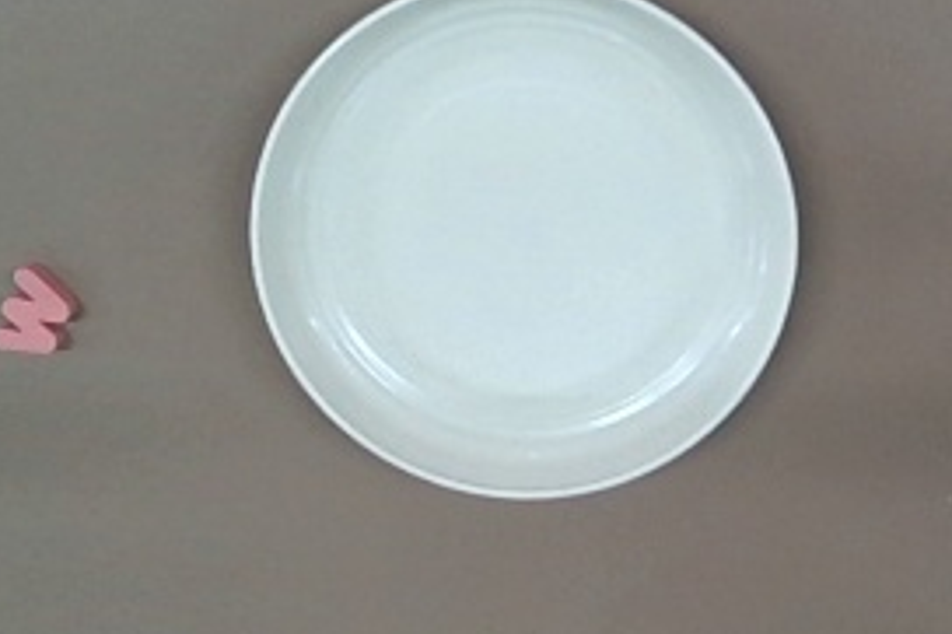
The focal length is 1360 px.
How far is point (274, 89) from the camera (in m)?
0.498
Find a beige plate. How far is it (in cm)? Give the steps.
Position in the image: (523, 236)
Opposite edges: (250, 236), (799, 236)
Size in pixels = 799 - 250 = 549 px
True size ~ 19.9 cm
Distance = focal length * true size / size in pixels = 1360 * 19.9 / 549 = 49.3 cm
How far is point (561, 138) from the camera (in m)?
0.503
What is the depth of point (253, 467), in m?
0.547
